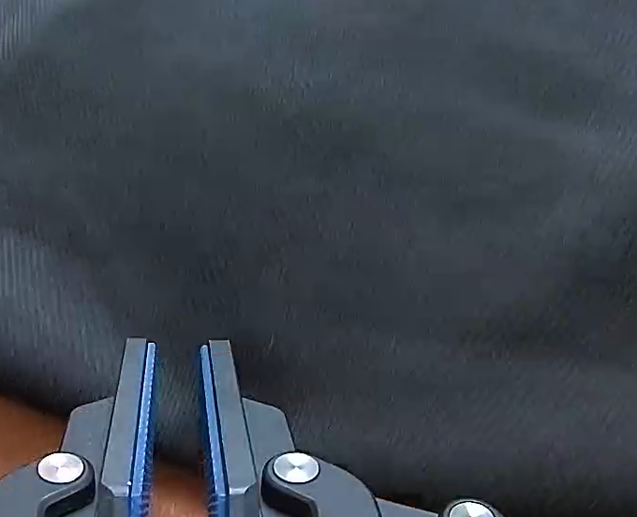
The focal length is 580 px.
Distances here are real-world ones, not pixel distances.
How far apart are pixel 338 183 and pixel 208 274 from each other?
0.034 meters

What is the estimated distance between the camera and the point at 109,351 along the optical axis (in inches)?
4.75

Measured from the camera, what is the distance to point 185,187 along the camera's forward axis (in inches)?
5.11

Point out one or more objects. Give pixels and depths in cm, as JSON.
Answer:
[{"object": "black garment", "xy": [324, 105], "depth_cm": 12.9}]

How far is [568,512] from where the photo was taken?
3.95 inches

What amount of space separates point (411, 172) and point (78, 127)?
0.281 ft

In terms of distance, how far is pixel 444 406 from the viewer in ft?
0.355

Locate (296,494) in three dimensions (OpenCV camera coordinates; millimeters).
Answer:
(-2, 33, 78)

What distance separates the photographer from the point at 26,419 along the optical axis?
0.123 m

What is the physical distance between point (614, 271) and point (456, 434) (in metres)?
0.045

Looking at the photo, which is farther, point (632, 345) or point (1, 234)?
point (1, 234)

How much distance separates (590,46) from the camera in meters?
0.123

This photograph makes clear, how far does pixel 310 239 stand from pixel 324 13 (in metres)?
0.059

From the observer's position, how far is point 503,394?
0.351 feet

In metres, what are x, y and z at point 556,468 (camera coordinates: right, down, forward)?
(0.047, 0.040, 0.100)

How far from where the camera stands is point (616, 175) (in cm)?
11.4

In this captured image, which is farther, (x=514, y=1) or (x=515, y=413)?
(x=514, y=1)
